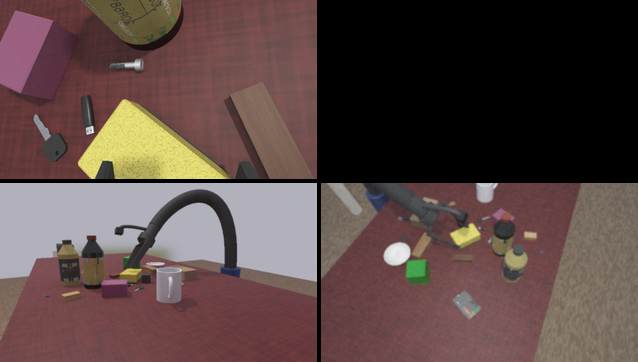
Between the sponge at (146, 149) and the bolt at (136, 64), the lens is nearest to the sponge.
Between the block at (268, 134) and the key at (51, 142), the one closer to the camera is the block.
The plug at (88, 114) lies at a distance from the bolt at (136, 64) of about 7 cm.
The distance between the lens and the plug at (88, 114) is 19 cm.
